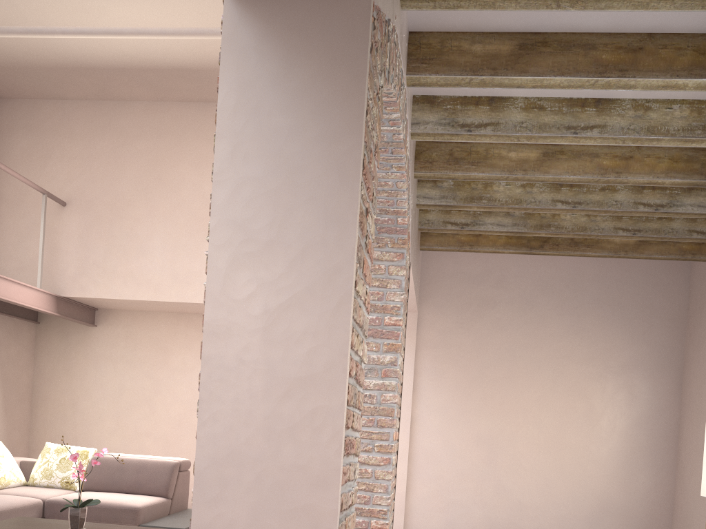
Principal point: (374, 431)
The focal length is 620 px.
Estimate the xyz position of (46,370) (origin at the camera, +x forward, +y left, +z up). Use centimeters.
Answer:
(720, 377, 70)

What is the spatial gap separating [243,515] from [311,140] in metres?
0.98

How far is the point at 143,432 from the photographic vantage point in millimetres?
7093

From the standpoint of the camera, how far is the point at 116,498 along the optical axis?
16.5 feet

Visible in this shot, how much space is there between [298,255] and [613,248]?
14.6 feet

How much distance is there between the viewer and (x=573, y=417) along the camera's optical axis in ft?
19.6

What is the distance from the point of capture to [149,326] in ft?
23.2

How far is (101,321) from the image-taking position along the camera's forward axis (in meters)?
7.13

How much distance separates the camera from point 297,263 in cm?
161

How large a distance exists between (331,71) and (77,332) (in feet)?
21.2

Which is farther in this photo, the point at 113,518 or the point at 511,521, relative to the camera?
the point at 511,521

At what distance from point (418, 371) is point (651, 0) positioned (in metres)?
4.05

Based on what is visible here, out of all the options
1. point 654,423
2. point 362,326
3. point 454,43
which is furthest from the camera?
point 654,423

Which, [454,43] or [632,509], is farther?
[632,509]

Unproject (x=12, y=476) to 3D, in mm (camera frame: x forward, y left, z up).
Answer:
(5225, 3028, -376)

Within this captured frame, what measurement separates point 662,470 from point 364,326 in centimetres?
489

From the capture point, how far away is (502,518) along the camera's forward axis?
6044 mm

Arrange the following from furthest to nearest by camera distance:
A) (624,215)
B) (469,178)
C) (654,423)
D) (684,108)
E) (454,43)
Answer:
(654,423) > (624,215) > (469,178) > (684,108) > (454,43)

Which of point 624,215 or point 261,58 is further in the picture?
point 624,215

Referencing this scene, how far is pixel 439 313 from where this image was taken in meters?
6.09

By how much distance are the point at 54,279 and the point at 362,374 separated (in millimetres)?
5735

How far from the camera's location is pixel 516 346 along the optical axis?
6021mm

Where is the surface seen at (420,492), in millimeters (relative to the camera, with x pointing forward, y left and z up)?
(6118, -451, -603)
